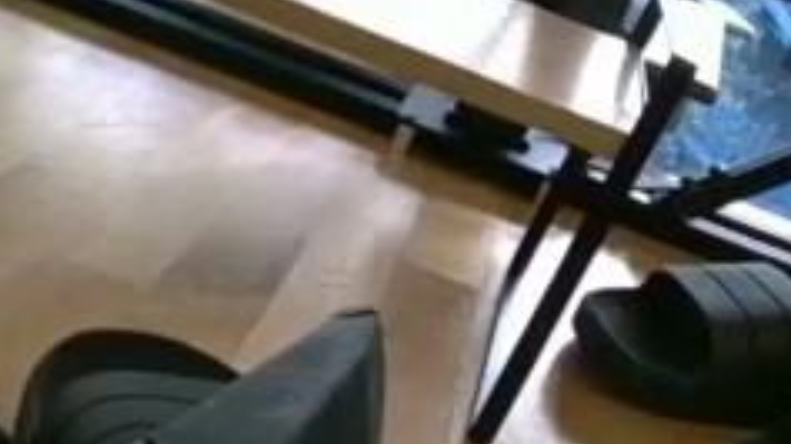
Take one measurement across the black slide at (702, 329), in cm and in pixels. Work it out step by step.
Physical span ~ 8.1 cm
Opposite edges: (702, 268), (702, 422)
Span in pixels = 422 - 268 = 154 px
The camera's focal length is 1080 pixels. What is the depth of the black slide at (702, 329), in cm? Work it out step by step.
Depth = focal length * physical span / span in pixels = 1080 * 8.1 / 154 = 56.8 cm
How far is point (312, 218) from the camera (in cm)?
59.1
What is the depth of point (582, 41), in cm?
54.6
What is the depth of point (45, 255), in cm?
45.7
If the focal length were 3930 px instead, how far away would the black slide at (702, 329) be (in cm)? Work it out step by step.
Depth = focal length * physical span / span in pixels = 3930 * 8.1 / 154 = 206.7 cm
